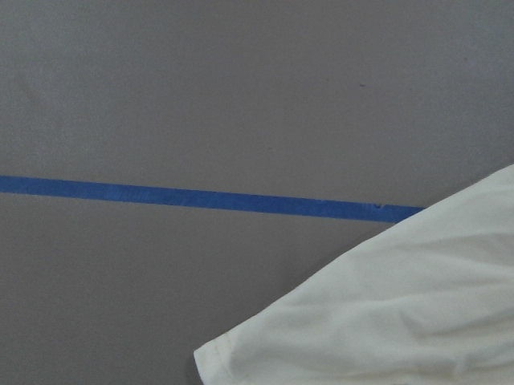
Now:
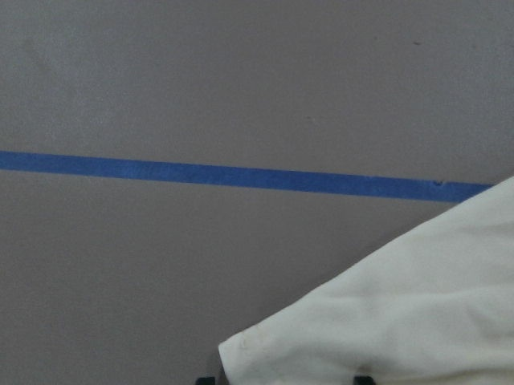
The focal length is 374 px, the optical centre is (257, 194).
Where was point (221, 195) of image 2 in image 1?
[193, 215]
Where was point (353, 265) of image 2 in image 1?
[305, 276]
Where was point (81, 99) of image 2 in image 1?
[69, 129]
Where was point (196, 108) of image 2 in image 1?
[172, 138]
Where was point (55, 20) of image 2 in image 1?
[45, 55]
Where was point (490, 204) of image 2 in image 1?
[419, 224]
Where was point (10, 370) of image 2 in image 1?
[3, 372]
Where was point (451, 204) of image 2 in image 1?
[389, 224]
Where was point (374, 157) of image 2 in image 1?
[325, 183]
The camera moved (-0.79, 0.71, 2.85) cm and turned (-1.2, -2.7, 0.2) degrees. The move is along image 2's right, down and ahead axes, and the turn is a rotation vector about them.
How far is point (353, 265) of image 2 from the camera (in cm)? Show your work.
In image 1: (305, 276)
Lens distortion: small
Corrected for the turn = (305, 276) rotated by (1.2, 2.7, -0.2) degrees = (323, 268)
Shift in x = 323 - 353 = -30 px
Pixels from centre = 323 - 257 = 66 px
Depth = (focal length * move right - pixels from centre * move ahead) / shift = (374 * (-0.79) - 66 * 2.85) / (-30) = (-295.46 - 188.1) / (-30) = -483.56 / (-30) = 16.1 cm
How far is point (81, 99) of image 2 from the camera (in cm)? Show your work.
In image 1: (69, 129)
Lens distortion: small
Corrected for the turn = (69, 129) rotated by (1.2, 2.7, -0.2) degrees = (90, 123)
Shift in y = 123 - 99 = 24 px
Pixels from centre = 123 - 194 = -71 px
Depth = (focal length * move down - pixels from centre * move ahead) / shift = (374 * 0.71 - (-71) * 2.85) / 24 = (265.54 - (-202.35)) / 24 = 467.89 / 24 = 19.5 cm
